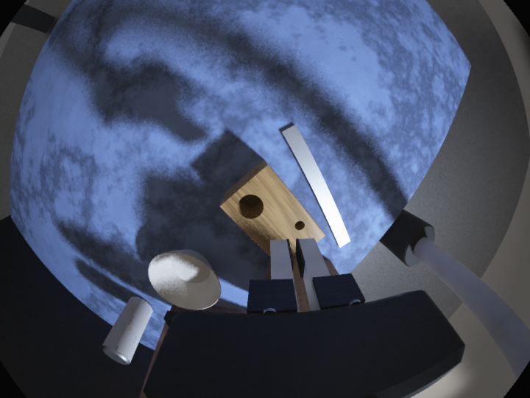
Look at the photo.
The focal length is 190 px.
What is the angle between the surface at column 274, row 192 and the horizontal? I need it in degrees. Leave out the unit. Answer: 0
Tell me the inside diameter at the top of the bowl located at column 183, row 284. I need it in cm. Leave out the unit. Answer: 10
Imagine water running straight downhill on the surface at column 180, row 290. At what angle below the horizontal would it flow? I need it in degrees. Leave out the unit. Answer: 62
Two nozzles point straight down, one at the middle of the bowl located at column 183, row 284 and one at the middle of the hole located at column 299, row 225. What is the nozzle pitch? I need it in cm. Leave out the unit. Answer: 17
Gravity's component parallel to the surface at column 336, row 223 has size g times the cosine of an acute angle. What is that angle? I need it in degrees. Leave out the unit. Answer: 90
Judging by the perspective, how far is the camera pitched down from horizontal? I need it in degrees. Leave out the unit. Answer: 73
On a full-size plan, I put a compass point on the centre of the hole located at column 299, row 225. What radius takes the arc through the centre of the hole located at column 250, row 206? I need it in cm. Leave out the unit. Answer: 5
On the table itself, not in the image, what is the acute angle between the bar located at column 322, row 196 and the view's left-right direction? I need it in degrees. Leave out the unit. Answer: 60
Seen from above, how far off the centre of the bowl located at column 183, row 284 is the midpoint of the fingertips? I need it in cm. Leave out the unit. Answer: 16
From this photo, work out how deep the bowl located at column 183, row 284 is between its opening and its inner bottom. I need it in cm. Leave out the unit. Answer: 4
